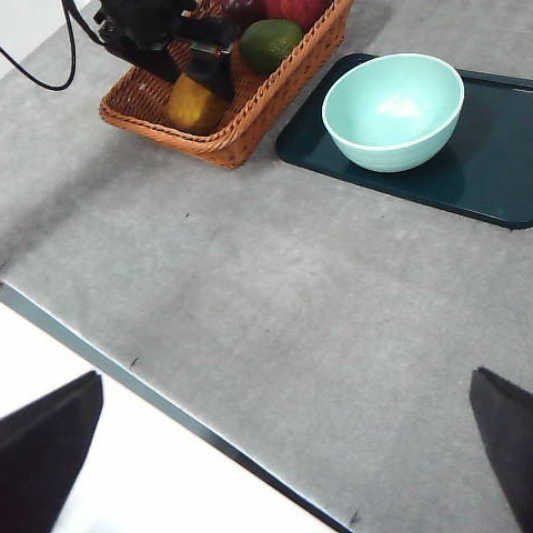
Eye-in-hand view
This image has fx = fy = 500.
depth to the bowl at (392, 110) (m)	0.483
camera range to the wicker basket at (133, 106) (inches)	22.6
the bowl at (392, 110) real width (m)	0.117
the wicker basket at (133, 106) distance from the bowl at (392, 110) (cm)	29.2
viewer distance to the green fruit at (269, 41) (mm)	534
